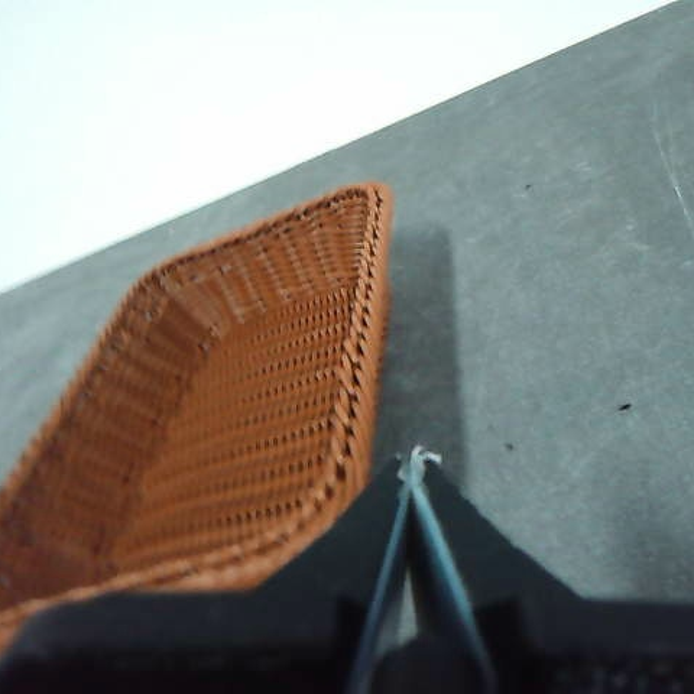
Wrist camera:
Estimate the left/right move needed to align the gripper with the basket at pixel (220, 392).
Left: 0.121m.

